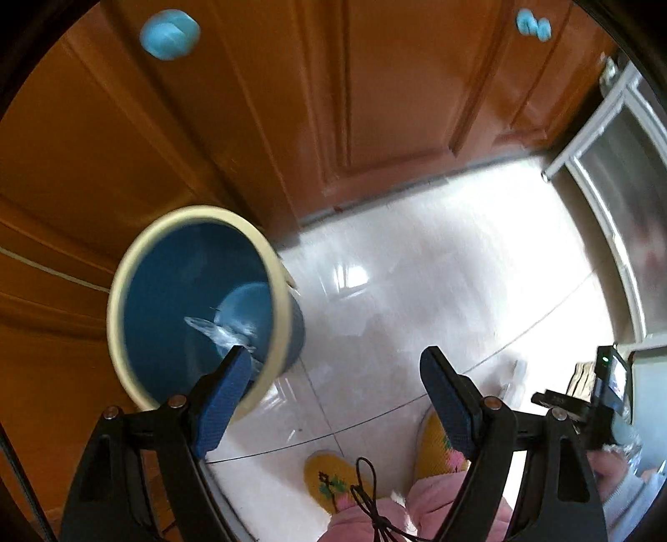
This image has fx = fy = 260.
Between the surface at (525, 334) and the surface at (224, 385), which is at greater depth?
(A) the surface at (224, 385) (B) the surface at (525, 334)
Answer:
(B)
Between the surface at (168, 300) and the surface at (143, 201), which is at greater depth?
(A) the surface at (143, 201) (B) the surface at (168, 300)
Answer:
(B)
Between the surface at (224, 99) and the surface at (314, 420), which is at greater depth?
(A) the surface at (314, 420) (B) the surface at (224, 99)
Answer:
(A)
